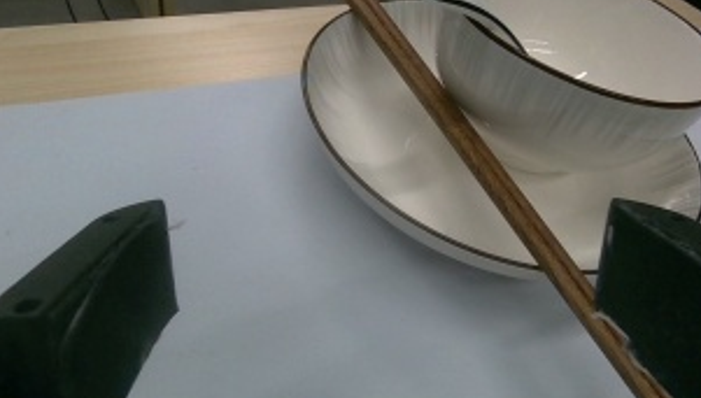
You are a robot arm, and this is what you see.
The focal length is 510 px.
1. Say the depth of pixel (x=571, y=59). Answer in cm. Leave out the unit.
24.5
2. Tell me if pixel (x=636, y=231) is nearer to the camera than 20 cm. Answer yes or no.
yes
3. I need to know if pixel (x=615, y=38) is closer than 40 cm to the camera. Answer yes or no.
yes
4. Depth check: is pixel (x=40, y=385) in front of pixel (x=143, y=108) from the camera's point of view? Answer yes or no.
yes
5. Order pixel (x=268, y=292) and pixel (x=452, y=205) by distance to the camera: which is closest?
pixel (x=268, y=292)
